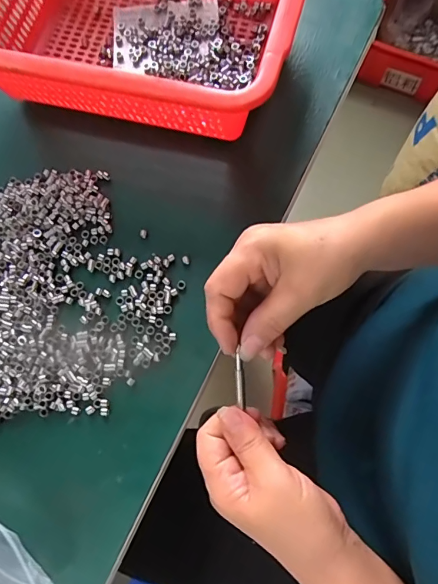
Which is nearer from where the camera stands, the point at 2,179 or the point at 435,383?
the point at 435,383

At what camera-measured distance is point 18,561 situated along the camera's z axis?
304 millimetres

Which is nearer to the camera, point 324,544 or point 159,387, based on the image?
point 324,544

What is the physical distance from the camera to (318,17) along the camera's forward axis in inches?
17.11

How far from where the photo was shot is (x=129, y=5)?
45.7 cm

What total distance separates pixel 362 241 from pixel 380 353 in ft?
0.51

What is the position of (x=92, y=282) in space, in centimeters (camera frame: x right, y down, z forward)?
(-11.1, -0.8, 37.4)

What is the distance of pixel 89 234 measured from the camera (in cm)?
38.7

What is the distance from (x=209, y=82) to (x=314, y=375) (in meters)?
0.38

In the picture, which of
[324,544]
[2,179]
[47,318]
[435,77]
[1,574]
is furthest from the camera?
[435,77]

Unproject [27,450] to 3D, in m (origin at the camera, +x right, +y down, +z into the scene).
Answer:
(-0.155, 0.129, 0.342)

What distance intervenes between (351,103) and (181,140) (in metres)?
1.08

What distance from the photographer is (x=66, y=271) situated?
0.38 metres

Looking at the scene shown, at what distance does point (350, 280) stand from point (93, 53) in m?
0.36

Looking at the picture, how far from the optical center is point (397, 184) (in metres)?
1.11

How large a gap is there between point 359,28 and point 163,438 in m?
0.43

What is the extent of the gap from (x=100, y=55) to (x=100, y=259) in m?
0.23

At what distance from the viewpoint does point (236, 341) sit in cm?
28.3

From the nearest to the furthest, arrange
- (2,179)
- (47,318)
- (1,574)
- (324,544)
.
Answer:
(324,544), (1,574), (47,318), (2,179)

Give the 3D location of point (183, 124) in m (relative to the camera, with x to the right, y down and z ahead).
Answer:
(-0.032, -0.152, 0.387)

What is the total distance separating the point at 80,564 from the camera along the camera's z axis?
0.31 metres

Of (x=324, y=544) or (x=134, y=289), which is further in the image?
(x=134, y=289)

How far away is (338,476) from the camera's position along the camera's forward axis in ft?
1.22
